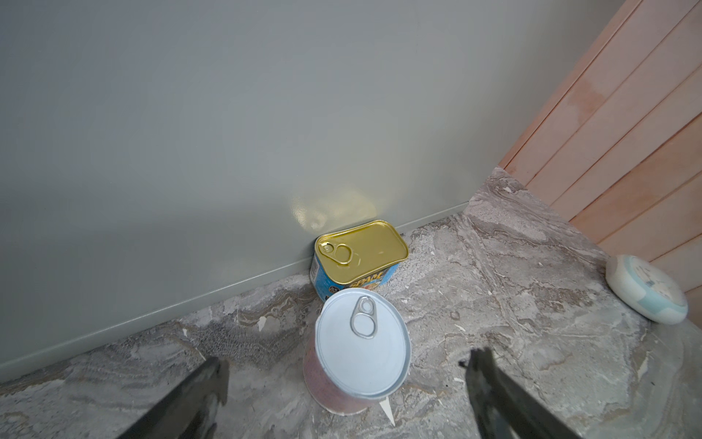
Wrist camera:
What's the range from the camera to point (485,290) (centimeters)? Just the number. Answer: 32.9
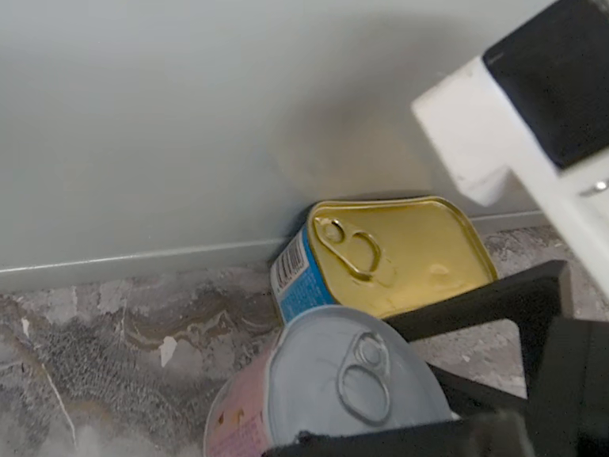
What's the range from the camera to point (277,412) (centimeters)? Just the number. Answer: 18.7
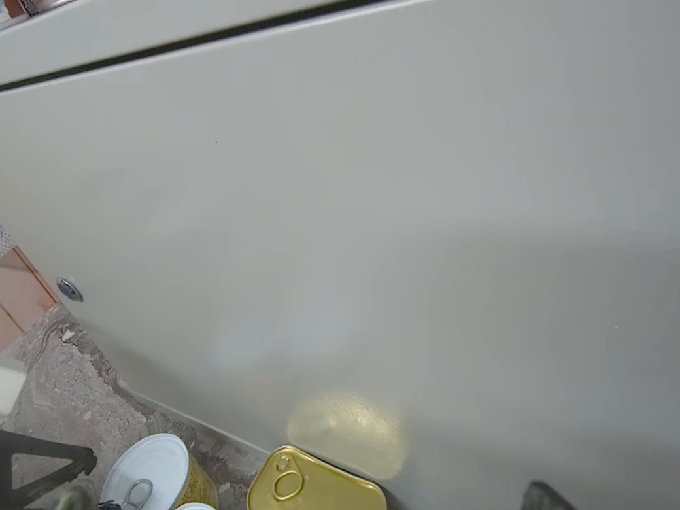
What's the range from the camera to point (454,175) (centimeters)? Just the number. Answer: 13.4
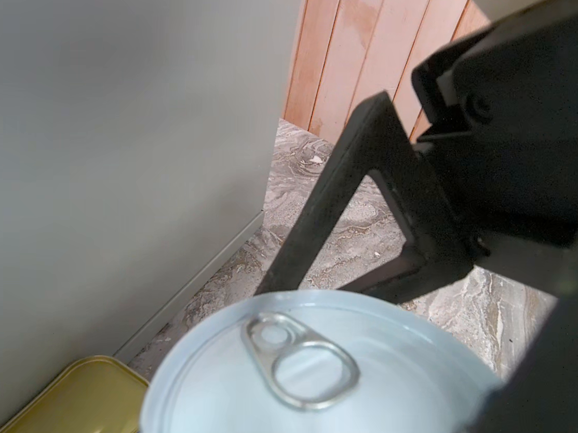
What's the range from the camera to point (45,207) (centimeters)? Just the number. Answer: 15.5
